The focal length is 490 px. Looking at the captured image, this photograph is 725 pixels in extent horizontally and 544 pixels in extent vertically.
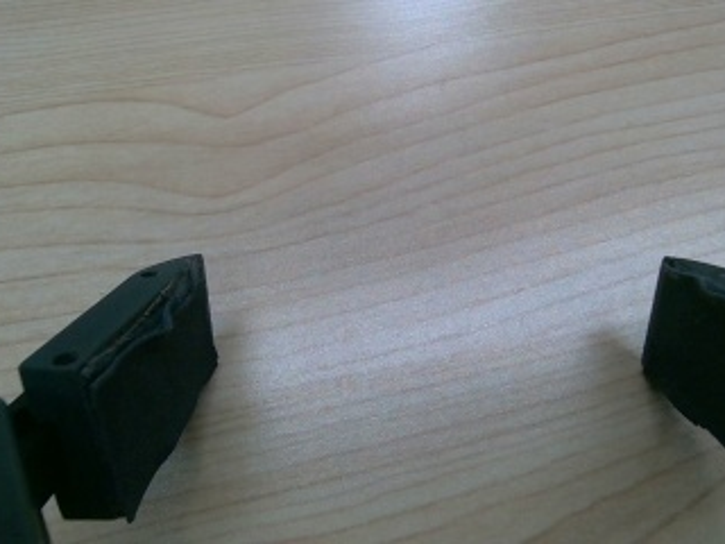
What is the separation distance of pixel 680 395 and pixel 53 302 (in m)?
0.123

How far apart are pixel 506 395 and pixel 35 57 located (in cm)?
15.2

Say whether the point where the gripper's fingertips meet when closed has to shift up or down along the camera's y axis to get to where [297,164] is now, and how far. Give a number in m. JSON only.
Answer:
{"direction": "up", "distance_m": 0.034}

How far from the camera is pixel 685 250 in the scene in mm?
106

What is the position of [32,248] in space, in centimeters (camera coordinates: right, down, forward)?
(-7.4, -0.5, 11.3)

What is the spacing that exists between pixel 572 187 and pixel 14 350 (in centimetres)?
12.7

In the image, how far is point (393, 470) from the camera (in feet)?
0.294

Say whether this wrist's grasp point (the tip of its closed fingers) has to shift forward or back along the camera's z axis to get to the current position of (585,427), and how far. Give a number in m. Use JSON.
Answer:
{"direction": "back", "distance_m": 0.022}

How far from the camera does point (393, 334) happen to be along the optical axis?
0.101 metres

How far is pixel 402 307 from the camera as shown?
0.103 metres

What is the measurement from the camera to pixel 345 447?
0.301ft

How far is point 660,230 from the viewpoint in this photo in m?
0.109

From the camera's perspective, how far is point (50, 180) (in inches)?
4.75

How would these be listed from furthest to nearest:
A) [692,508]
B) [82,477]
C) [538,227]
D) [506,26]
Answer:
[506,26]
[538,227]
[692,508]
[82,477]

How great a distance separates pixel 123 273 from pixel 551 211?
0.097m

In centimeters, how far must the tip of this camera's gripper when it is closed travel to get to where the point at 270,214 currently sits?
4.0

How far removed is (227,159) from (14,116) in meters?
0.060

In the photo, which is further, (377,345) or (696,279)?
(377,345)

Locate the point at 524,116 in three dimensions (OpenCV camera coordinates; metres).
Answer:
(0.042, -0.040, 0.124)

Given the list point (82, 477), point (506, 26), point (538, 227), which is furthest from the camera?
point (506, 26)

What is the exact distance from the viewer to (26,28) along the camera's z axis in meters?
0.145

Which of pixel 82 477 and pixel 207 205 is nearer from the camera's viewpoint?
pixel 82 477

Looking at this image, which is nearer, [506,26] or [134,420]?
[134,420]

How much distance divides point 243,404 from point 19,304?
0.055m

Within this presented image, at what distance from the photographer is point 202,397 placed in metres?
0.097

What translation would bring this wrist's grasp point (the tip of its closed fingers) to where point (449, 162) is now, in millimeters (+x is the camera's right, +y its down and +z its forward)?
(8, -34, 6)

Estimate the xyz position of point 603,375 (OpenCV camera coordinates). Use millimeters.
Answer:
(48, 20, 95)
